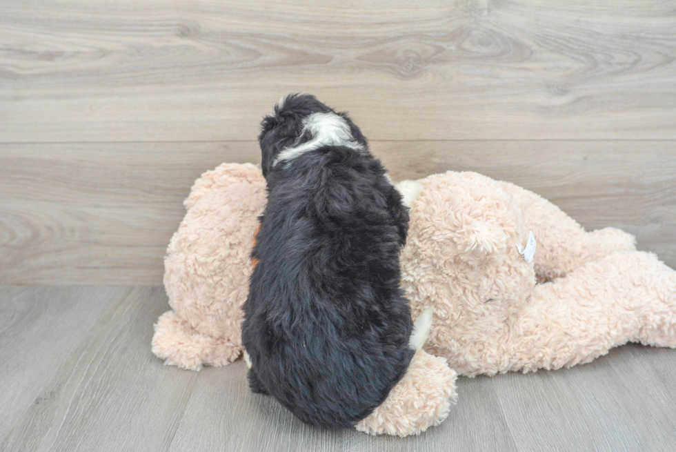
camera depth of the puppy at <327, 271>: 22.3 in.
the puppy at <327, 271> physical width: 5.0 in.
